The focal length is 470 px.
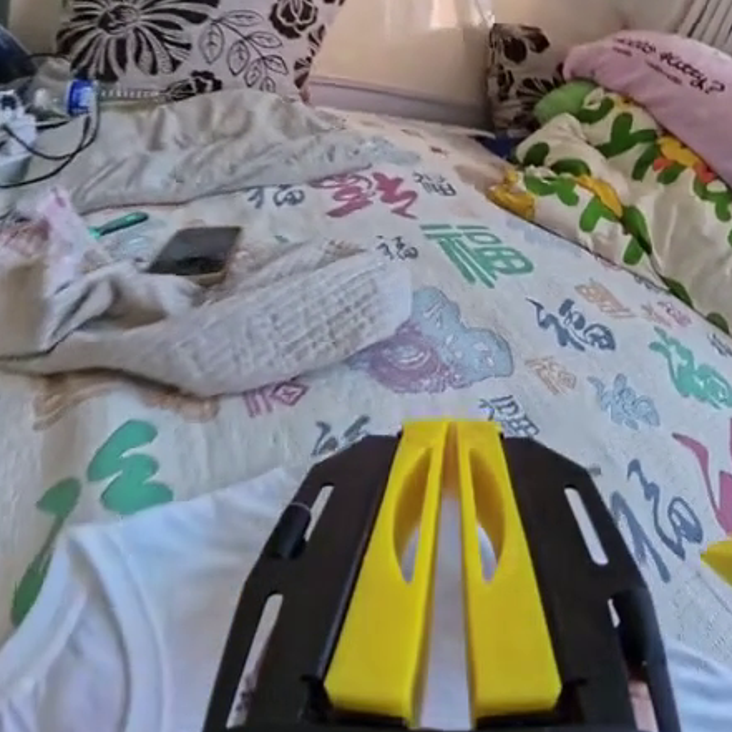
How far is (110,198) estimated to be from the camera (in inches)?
24.10

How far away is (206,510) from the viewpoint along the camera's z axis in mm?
311

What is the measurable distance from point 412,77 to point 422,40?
12.3cm

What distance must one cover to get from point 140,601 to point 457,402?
31.4cm

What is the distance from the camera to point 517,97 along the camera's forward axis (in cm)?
128.6

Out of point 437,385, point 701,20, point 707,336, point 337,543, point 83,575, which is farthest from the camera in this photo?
point 701,20

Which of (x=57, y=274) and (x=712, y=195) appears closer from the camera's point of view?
(x=57, y=274)

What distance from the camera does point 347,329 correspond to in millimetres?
428

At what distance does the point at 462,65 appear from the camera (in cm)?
133.1

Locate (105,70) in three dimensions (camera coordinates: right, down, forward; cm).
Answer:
(-54.8, -59.5, 77.3)

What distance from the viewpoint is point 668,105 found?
0.868 metres

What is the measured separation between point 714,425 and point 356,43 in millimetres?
1330

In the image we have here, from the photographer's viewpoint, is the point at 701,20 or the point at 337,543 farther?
the point at 701,20

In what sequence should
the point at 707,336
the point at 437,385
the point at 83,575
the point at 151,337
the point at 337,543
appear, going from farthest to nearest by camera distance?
the point at 707,336 → the point at 437,385 → the point at 151,337 → the point at 83,575 → the point at 337,543

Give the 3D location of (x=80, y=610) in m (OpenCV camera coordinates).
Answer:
(-0.175, 0.136, 0.227)

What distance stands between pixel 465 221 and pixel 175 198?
46.2 centimetres

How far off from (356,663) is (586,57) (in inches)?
58.48

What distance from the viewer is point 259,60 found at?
35.85 inches

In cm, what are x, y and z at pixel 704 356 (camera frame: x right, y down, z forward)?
(54.0, -2.6, 61.9)

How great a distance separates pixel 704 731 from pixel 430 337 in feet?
1.478

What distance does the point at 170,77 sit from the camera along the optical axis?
2.724 feet

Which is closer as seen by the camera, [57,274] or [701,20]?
[57,274]

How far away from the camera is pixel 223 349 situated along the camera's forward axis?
14.94 inches
